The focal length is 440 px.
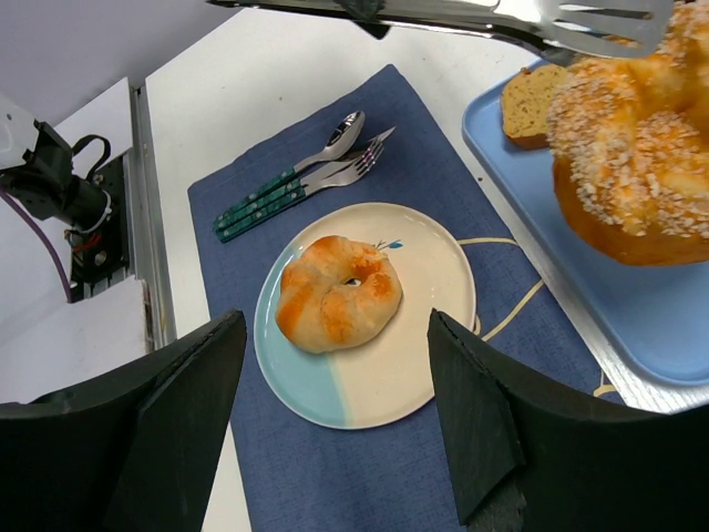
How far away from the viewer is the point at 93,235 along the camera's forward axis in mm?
582

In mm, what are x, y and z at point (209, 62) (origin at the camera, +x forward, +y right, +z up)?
(671, -226, 327)

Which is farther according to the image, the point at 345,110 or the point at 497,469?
the point at 345,110

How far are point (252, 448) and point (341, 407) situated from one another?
9.3cm

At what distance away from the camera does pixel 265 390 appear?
0.396 meters

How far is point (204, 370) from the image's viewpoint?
0.355 feet

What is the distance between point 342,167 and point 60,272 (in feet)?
1.399

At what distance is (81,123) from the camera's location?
0.747 metres

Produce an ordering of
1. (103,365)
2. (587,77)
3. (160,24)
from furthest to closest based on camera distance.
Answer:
(160,24)
(103,365)
(587,77)

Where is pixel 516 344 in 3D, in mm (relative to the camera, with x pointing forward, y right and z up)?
(327, 123, -54)

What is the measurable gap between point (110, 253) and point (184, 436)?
1.804 ft

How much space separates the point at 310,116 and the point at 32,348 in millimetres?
469

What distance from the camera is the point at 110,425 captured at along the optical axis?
6.5 cm

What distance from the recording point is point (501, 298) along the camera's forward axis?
1.128ft

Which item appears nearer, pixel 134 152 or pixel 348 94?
pixel 348 94

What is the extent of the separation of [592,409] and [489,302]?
0.934 feet

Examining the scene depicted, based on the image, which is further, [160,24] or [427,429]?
[160,24]

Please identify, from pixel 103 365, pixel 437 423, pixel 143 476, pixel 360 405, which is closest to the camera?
pixel 143 476

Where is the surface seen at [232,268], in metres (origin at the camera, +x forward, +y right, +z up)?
(0.474, -0.134, 0.004)

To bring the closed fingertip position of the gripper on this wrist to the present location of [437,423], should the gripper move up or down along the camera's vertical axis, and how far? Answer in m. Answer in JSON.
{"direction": "down", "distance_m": 0.098}

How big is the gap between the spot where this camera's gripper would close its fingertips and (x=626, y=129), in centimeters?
16.9

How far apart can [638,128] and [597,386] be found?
172 millimetres

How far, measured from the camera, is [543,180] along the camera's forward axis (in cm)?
37.2

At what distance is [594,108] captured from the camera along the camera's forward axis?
207mm

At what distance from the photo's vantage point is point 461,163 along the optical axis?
0.409 meters

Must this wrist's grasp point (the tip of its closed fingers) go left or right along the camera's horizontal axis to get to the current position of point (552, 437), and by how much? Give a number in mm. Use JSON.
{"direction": "right", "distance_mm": 35}

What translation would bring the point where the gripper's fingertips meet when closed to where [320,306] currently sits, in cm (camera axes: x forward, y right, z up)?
(20.0, -2.1, -1.1)
